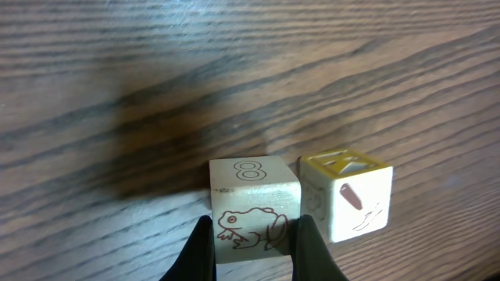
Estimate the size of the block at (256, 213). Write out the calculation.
Physical size ≈ 4.0 cm
Opposite edges: (253, 157), (260, 257)
Apparent size = √((260 − 253)² + (257 − 157)²) = 100 px
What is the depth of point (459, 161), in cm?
16.8
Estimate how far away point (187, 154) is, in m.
0.109
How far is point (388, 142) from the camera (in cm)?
14.4
